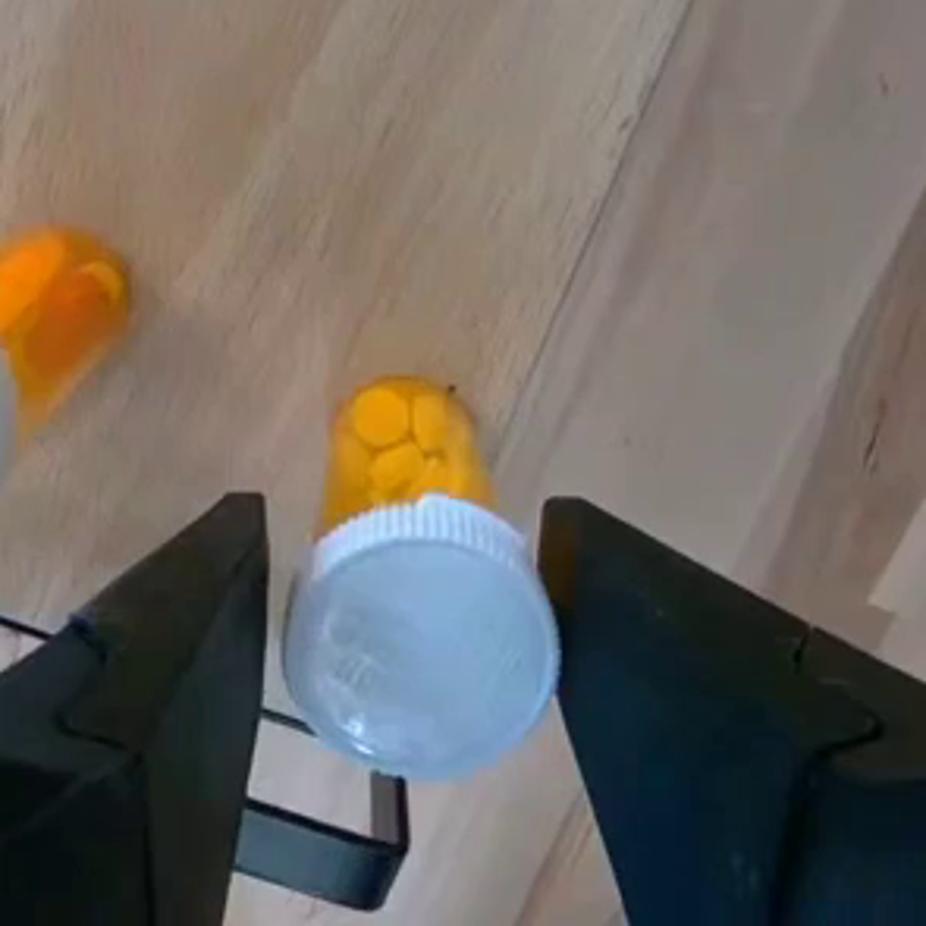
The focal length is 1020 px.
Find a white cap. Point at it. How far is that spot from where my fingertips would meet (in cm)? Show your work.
Where the fingertips would meet: pixel (424, 548), depth ≈ 11.0 cm
White cap: pixel (419, 638), depth ≈ 8.9 cm
Forward = object depth - fingertip depth = 8.9 - 11.0 = -2.1 cm
Right of the fingertips ≈ -0.2 cm
Down from the fingertips ≈ 0.5 cm
Total distance = sqrt(forward^2 + right^2 + down^2) = sqrt((-2.1)^2 + (-0.2)^2 + 0.5^2) = 2.2 cm
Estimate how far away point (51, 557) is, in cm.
16.3
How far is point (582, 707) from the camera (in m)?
0.093
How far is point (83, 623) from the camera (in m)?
0.074
